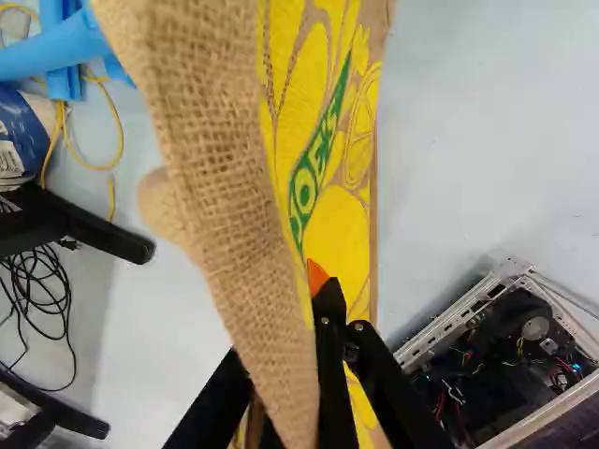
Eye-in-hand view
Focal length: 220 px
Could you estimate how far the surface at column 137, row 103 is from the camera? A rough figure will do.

About 20 in.

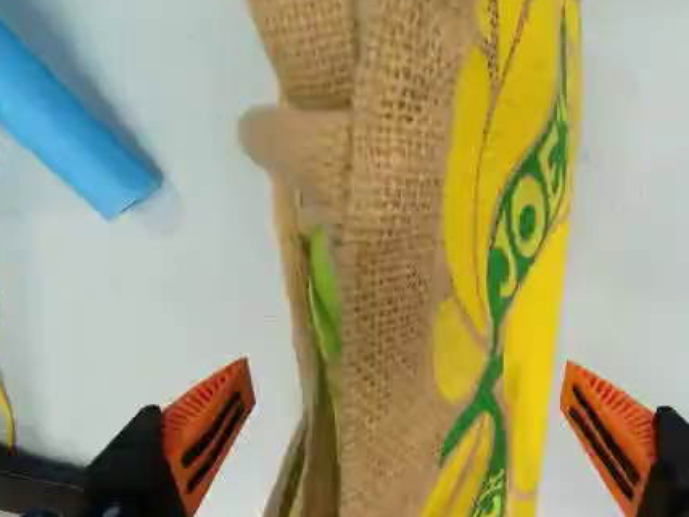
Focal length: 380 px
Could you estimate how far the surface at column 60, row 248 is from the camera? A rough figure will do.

About 18 in.

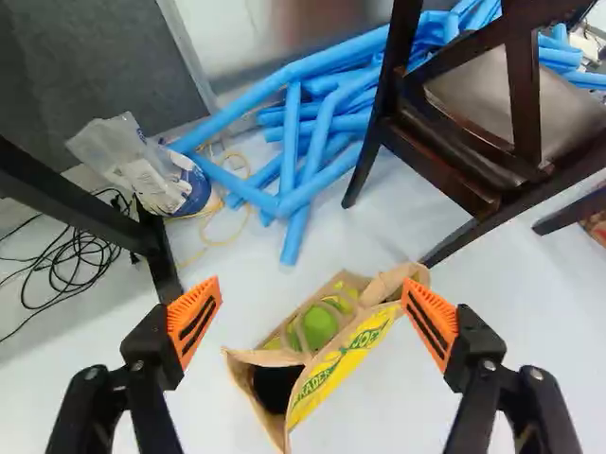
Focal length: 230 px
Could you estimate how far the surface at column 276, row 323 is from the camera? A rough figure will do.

About 29 in.

